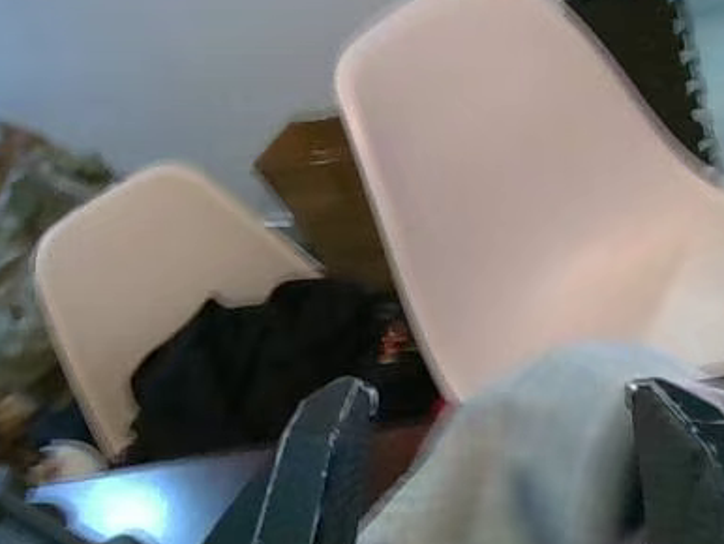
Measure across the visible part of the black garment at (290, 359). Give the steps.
Physical size ≈ 31.4 cm
Opposite edges: (132, 386), (404, 341)
Apparent size = √((404 - 132)² + (386 - 341)²) = 276 px
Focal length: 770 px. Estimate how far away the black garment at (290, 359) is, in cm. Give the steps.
Depth = focal length × physical size / apparent size = 770 × 31.4 / 276 = 87.6 cm
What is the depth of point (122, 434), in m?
0.874
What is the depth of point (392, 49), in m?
0.768
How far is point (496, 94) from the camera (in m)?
0.811
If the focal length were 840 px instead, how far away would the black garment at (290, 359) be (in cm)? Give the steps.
Depth = focal length × physical size / apparent size = 840 × 31.4 / 276 = 95.6 cm
